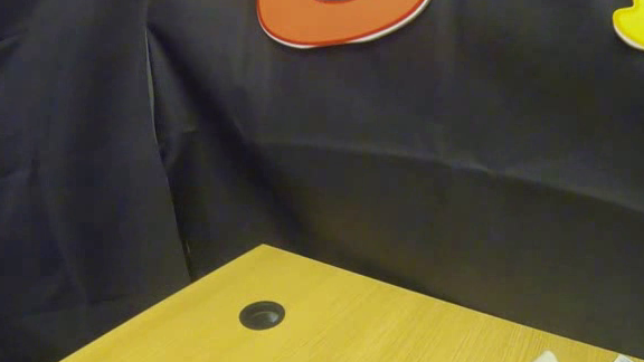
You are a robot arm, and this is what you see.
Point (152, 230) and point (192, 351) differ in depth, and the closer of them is point (192, 351).
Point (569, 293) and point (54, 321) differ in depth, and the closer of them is point (569, 293).
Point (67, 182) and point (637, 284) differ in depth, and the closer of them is point (637, 284).
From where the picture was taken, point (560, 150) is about 31 cm away.
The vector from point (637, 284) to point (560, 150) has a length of 18 cm.
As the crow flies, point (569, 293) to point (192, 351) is 45 cm.
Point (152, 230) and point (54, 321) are 39 cm apart.
